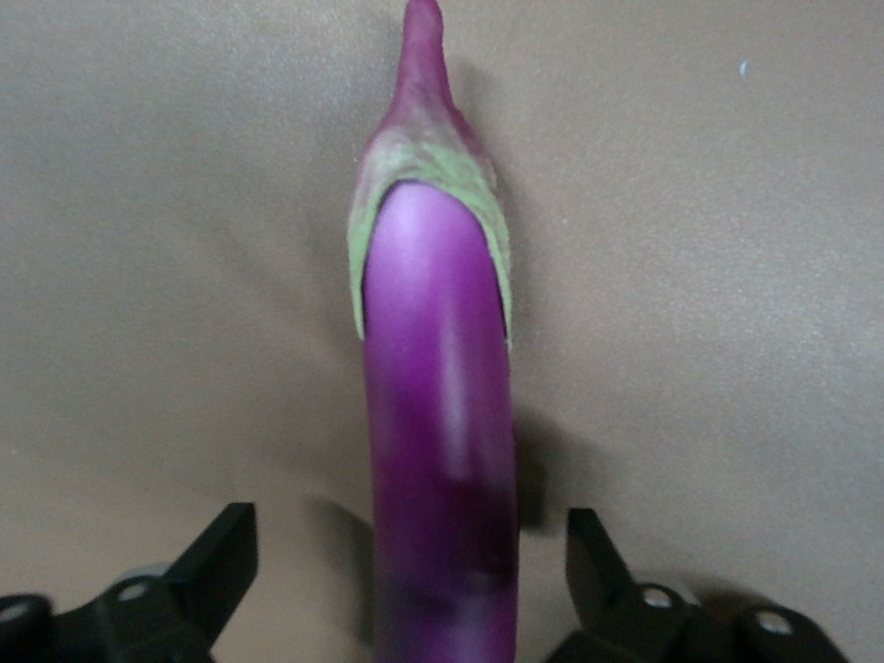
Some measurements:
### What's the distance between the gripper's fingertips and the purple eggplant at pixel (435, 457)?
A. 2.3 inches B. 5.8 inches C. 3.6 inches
A.

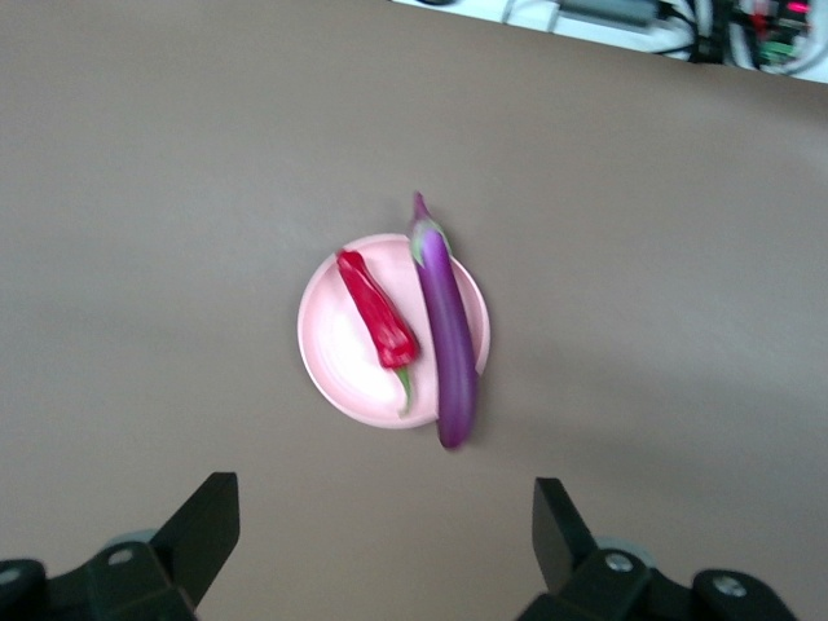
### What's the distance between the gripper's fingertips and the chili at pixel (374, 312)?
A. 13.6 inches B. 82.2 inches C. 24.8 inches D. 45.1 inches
A.

